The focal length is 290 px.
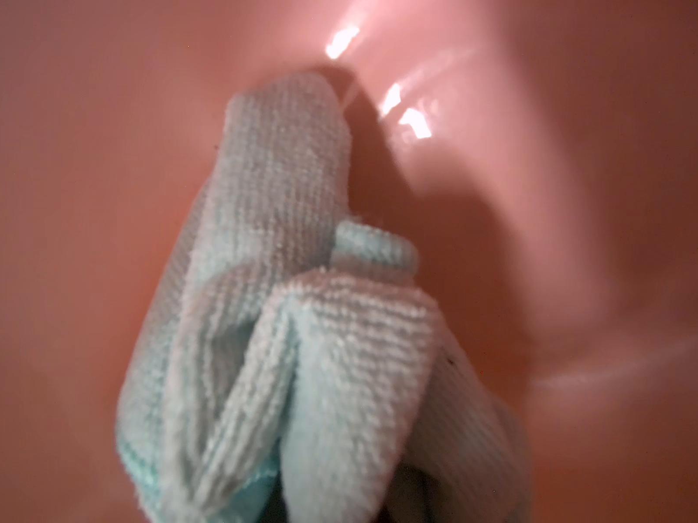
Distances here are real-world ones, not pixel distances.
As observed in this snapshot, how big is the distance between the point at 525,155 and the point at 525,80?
21 mm

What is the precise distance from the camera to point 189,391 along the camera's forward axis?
59 millimetres

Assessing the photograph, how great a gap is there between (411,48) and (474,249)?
6.6 centimetres

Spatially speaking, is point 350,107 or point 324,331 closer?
point 324,331

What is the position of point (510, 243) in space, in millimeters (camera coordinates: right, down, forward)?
(57, -6, 109)

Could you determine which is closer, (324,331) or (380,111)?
(324,331)

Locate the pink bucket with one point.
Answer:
(57, 181)

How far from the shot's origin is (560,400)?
128mm

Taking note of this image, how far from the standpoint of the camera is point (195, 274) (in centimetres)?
6.5

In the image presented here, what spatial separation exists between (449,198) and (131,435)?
0.109 m

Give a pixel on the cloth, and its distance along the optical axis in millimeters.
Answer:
(284, 317), 58 millimeters

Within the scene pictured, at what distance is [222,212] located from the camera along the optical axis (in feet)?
0.222

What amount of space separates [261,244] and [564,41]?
10.5cm

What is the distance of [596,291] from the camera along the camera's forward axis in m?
0.115

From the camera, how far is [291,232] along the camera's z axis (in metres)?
0.068

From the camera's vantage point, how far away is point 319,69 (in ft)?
0.305

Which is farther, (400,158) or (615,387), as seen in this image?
(615,387)

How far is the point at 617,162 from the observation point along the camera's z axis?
0.332 feet

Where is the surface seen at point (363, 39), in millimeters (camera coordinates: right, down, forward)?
(4, -65, 92)
